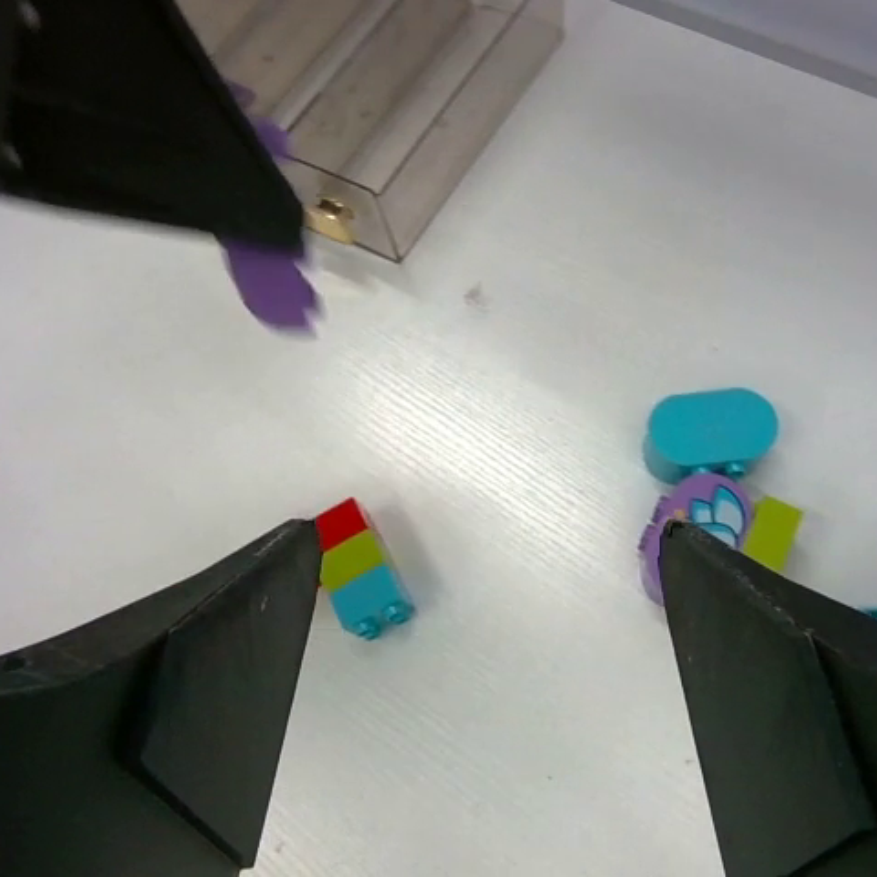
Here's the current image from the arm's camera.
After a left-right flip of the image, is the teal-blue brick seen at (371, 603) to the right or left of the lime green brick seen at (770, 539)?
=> right
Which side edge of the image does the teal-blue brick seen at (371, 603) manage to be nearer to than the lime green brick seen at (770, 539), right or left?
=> left
